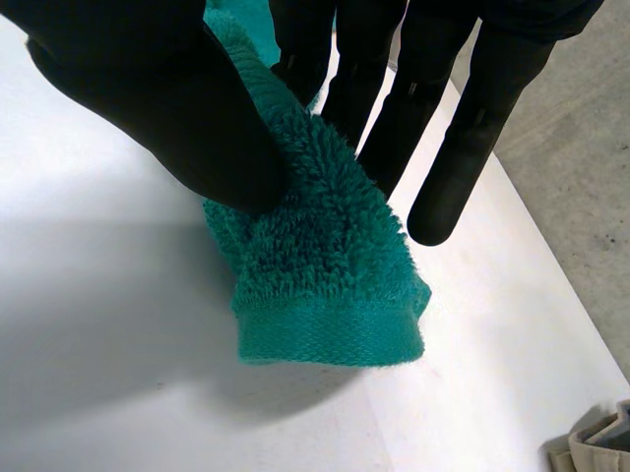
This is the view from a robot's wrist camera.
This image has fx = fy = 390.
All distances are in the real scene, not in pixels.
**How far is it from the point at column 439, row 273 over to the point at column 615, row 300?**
42.6 cm

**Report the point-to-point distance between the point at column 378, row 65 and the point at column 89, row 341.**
13.8 cm

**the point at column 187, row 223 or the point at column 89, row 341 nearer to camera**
the point at column 89, row 341

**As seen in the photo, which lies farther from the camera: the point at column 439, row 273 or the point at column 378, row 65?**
the point at column 439, row 273

